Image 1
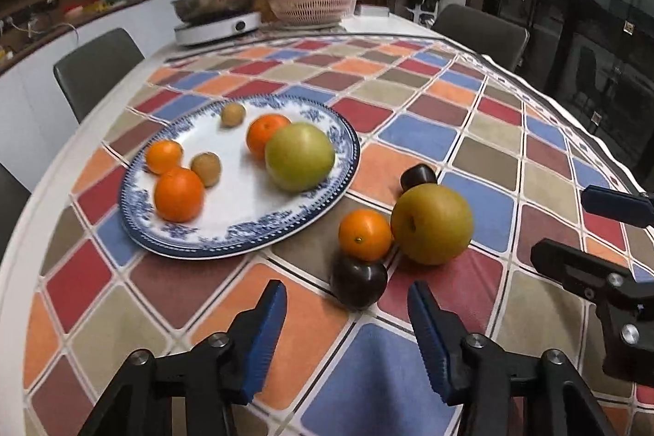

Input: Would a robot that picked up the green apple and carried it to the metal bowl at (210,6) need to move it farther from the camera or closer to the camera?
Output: Farther.
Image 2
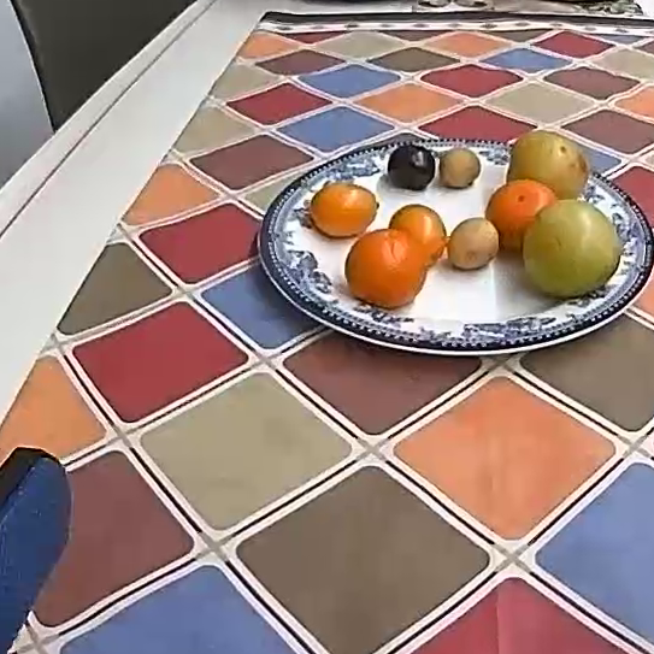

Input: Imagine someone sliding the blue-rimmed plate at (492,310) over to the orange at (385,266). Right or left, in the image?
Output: Left.
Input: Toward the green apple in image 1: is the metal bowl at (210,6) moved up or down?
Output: Down.
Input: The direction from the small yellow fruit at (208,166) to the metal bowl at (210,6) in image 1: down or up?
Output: Up.
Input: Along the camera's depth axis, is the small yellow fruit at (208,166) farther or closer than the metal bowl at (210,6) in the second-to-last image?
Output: Closer.
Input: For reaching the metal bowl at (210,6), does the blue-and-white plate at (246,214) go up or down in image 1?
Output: Up.
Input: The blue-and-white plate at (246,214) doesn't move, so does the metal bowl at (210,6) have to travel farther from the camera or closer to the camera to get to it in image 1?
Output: Closer.
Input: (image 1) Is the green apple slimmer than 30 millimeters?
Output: No.
